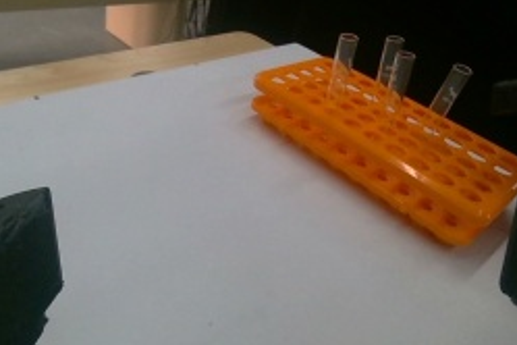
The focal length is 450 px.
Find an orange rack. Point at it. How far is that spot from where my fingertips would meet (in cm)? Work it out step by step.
Where the fingertips would meet: pixel (272, 203), depth ≈ 11.2 cm
Orange rack: pixel (445, 177), depth ≈ 35.5 cm
Ahead = object depth − fingertip depth = 35.5 − 11.2 = 24.3 cm
Right of the fingertips ≈ 15.9 cm
Down from the fingertips ≈ -1.6 cm
Straight-line distance = √(ahead² + right² + down²) = √(24.3² + 15.9² + (-1.6)²) = 29.1 cm
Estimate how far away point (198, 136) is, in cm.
42.2
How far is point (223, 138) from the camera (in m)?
0.428
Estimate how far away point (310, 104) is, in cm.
41.1
